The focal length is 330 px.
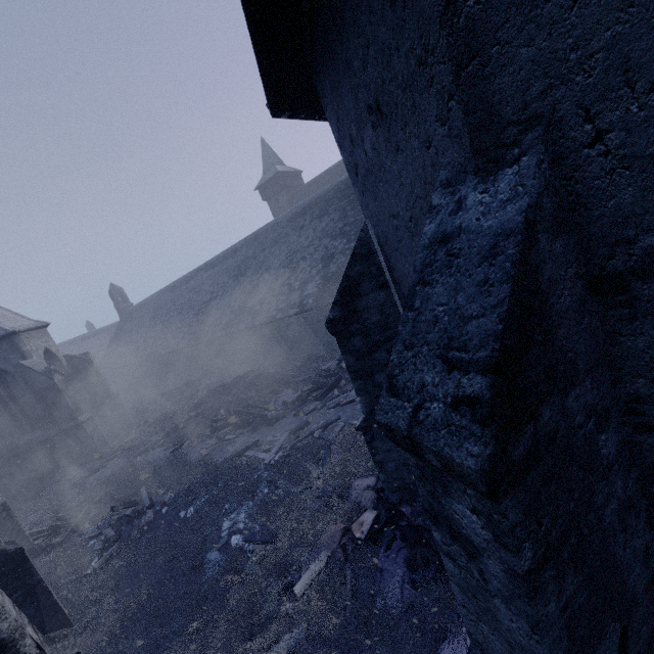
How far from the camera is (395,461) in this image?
556 centimetres

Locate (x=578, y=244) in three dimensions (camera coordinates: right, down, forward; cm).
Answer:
(122, -40, 159)

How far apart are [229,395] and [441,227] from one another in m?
16.8

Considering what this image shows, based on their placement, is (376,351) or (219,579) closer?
(376,351)

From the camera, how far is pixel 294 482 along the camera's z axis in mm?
8305

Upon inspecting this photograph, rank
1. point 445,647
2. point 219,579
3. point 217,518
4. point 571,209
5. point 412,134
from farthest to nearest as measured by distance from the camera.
point 217,518 → point 219,579 → point 445,647 → point 412,134 → point 571,209

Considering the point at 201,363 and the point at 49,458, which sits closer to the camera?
the point at 49,458

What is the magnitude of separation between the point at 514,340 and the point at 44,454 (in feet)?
70.4

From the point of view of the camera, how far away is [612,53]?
4.24 feet

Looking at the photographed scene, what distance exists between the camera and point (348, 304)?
16.1ft

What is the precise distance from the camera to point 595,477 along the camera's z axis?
1633 mm

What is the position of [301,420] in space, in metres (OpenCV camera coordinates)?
(-0.90, 3.35, 11.72)

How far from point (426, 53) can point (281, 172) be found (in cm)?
3804

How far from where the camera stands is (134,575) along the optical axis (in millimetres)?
7695

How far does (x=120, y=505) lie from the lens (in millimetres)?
9961

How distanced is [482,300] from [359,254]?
3.34 m

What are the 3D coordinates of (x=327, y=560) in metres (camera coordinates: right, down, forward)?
(0.01, 3.98, 5.57)

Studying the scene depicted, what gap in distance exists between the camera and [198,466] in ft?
37.0

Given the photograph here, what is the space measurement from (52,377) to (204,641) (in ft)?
51.9

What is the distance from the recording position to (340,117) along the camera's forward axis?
3.89 metres

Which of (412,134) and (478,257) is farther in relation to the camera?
(412,134)

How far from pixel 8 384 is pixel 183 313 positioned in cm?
1532

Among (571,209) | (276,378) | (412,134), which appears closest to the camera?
(571,209)
